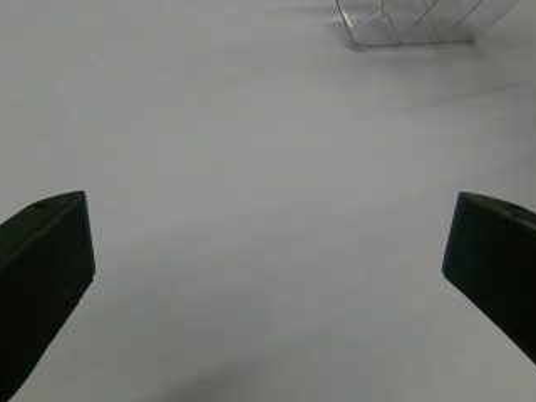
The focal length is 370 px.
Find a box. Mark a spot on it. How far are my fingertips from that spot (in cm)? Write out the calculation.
Where the fingertips would meet: at (277, 207), depth ≈ 11.2 cm
Box: at (414, 20), depth ≈ 28.6 cm
Ahead = object depth − fingertip depth = 28.6 − 11.2 = 17.4 cm
Right of the fingertips ≈ 12.5 cm
Down from the fingertips ≈ -14.5 cm
Distance = √(ahead² + right² + down²) = √(17.4² + 12.5² + (-14.5)²) = 25.9 cm
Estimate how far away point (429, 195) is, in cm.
20.8
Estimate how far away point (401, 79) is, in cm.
27.7
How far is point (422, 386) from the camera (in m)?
0.145
